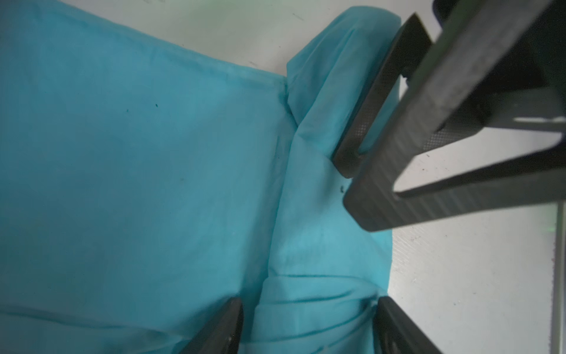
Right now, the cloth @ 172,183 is 10 cm from the gripper tips.
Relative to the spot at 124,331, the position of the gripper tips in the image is higher.
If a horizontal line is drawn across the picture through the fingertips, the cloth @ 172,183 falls above it.
